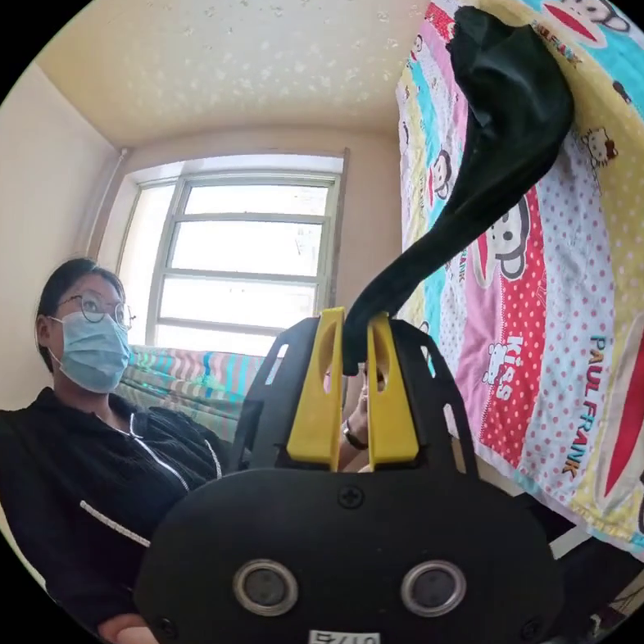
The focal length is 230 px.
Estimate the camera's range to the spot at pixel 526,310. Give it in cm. 26.5
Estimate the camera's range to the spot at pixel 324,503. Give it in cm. 4.4
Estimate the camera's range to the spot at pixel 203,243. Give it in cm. 158.0
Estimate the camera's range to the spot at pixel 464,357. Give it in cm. 43.4
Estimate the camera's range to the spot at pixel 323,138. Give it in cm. 131.5
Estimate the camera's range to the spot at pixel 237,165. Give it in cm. 147.4
